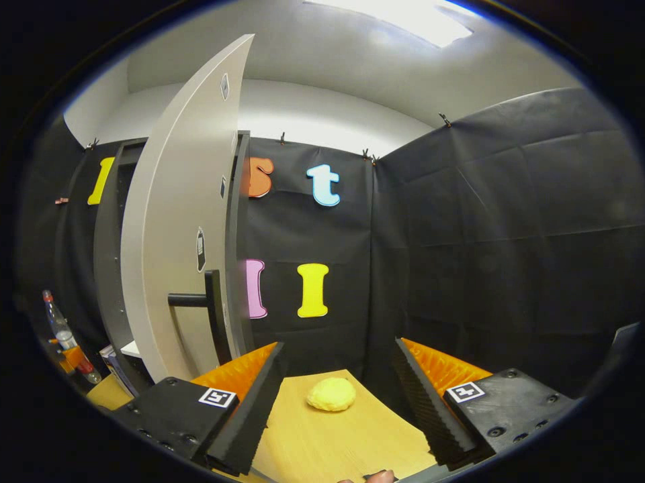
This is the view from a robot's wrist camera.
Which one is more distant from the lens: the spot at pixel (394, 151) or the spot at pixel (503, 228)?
spot at pixel (394, 151)
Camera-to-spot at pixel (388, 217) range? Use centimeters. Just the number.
99.2
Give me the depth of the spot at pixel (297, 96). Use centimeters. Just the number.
131.9
